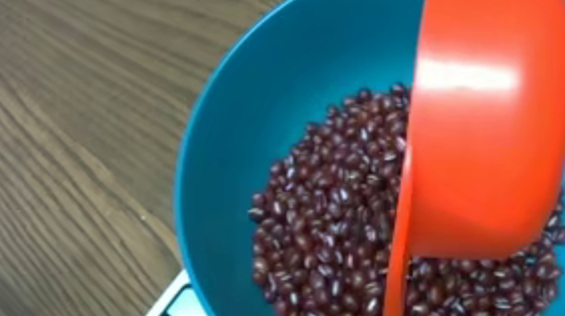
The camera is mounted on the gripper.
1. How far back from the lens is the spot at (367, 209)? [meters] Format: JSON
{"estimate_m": 0.257}
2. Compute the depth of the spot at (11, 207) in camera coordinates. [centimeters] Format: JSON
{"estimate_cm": 37.5}
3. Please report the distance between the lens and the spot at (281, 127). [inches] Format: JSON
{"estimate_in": 11.1}
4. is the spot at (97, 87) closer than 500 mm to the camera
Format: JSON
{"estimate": true}
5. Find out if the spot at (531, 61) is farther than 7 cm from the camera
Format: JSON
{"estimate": true}
